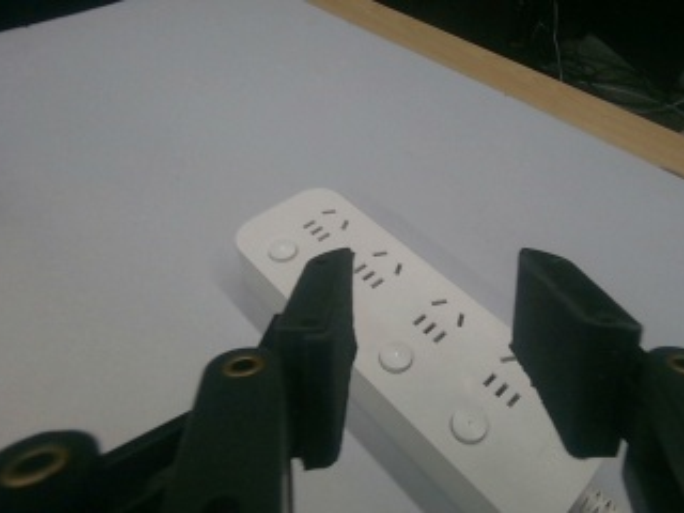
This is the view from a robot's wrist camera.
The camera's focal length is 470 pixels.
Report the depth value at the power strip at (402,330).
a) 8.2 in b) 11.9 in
a) 8.2 in
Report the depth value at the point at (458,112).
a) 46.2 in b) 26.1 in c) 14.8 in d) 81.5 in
c) 14.8 in
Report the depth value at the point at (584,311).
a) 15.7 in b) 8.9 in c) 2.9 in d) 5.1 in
c) 2.9 in
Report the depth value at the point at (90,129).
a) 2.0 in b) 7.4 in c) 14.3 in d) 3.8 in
c) 14.3 in
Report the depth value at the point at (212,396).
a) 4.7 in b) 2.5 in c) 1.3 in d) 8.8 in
b) 2.5 in
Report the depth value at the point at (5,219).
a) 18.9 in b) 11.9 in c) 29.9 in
b) 11.9 in
